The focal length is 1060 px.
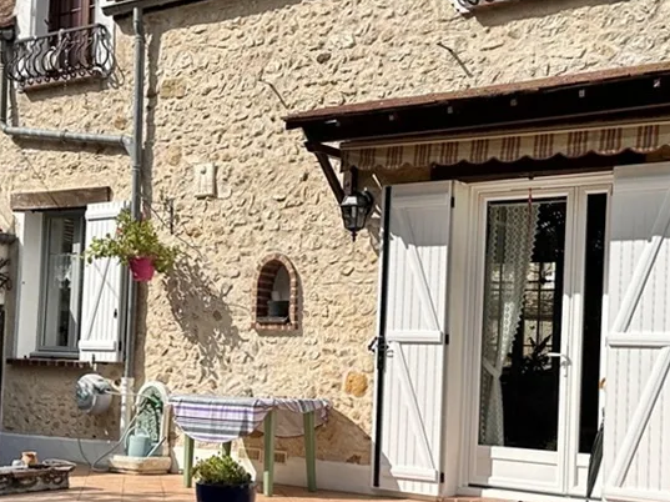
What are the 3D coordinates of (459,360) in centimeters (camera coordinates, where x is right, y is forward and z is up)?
(108, 915, -95)

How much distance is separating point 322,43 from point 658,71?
12.3 ft

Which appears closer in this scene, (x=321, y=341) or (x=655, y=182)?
(x=655, y=182)

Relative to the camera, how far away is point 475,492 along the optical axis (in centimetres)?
902

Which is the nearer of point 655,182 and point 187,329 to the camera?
point 655,182

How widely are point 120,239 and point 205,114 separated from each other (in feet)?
5.11

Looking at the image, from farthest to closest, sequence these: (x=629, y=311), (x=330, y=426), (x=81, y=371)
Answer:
1. (x=81, y=371)
2. (x=330, y=426)
3. (x=629, y=311)

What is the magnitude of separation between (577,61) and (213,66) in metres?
3.97

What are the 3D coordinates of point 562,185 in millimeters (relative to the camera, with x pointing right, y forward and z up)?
(1869, 8853, 530)

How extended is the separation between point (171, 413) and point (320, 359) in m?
2.00

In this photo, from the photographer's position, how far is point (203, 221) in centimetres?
1090

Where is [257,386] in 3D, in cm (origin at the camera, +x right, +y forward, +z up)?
(-76, 1025, -132)

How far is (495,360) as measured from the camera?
29.8ft

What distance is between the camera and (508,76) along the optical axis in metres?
9.02

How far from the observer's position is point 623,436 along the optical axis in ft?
26.5

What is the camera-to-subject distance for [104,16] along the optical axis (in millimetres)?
12029

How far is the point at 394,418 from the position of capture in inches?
365

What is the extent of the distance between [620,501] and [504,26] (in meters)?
4.01

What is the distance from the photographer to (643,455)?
795 cm

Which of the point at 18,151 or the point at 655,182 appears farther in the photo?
the point at 18,151

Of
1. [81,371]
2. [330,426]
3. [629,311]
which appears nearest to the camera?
[629,311]

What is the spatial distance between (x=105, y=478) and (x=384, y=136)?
4.43m

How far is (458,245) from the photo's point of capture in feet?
30.2
